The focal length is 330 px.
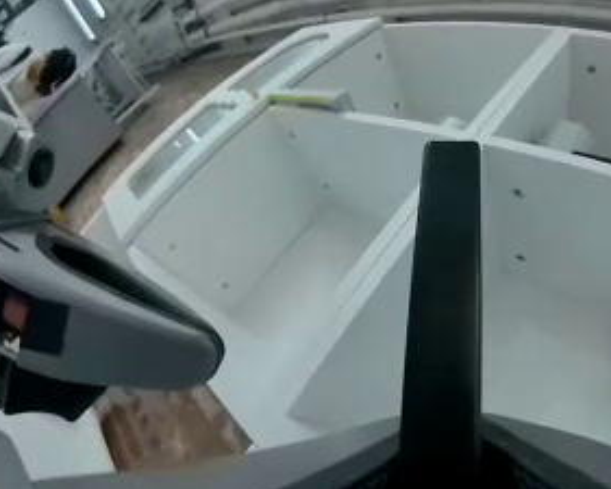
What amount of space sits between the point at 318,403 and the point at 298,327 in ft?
1.127

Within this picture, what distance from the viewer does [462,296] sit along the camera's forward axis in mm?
75

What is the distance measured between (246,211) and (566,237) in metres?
0.522

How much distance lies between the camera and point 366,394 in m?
0.276

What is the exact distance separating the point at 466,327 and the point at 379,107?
28.92 inches

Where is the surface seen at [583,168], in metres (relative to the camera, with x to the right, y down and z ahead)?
(0.217, -0.066, 0.196)

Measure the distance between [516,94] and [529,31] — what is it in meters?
0.226

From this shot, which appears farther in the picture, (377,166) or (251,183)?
(251,183)

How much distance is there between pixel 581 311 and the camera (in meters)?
0.315

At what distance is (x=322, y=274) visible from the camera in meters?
0.616

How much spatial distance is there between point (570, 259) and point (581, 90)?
313 mm

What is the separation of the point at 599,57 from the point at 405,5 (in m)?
1.178

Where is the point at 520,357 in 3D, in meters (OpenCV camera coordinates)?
(0.259, 0.150, 0.340)

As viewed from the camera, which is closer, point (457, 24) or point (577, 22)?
point (457, 24)

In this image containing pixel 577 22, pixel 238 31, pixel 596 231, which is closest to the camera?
pixel 596 231

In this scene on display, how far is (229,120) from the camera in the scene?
0.580 m

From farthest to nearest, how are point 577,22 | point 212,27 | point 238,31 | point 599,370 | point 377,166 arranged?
point 212,27 > point 238,31 > point 577,22 > point 377,166 > point 599,370

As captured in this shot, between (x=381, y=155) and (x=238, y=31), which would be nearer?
(x=381, y=155)

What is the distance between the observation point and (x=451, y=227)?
8.4 cm

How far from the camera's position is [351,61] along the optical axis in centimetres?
63.4

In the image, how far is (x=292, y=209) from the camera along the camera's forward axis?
683 millimetres

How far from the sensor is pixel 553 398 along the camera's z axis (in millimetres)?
290

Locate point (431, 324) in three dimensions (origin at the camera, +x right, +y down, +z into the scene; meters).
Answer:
(0.029, 0.020, 0.075)
